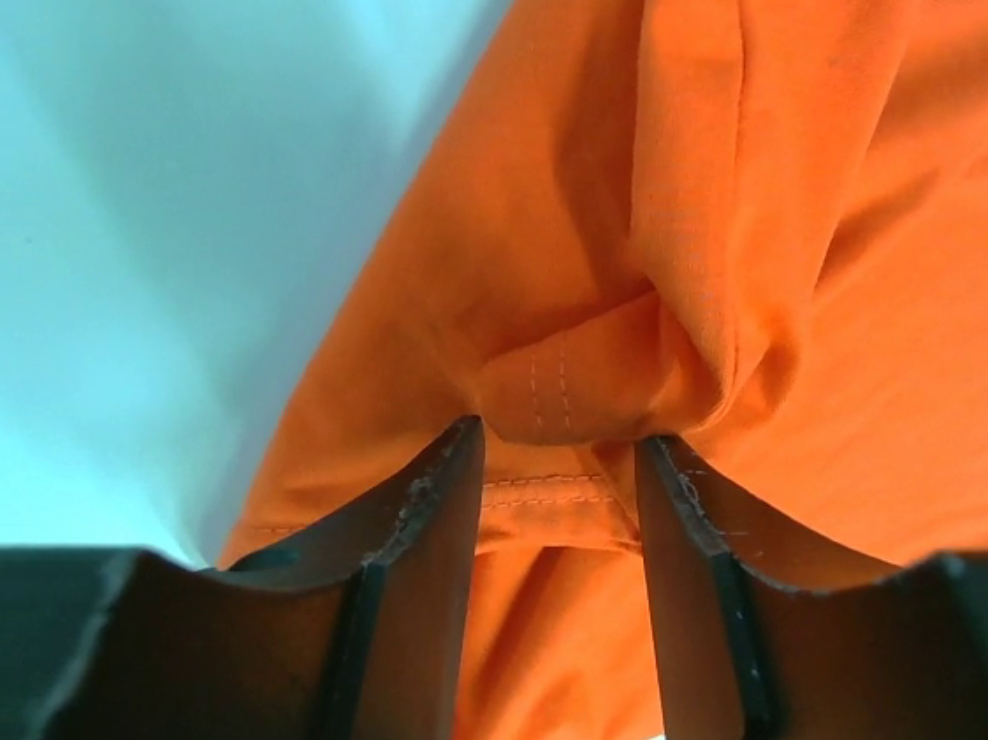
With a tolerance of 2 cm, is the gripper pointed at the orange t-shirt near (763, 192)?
no
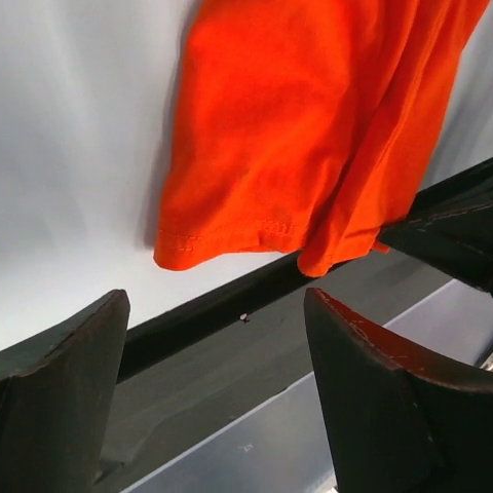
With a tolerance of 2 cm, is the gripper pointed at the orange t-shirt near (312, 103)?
no
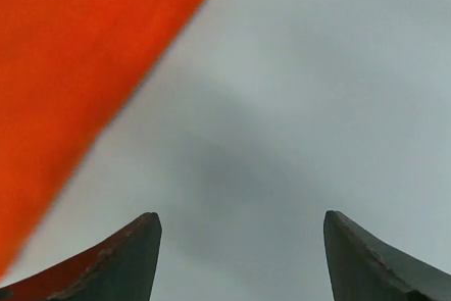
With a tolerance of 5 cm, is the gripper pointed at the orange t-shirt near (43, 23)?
no
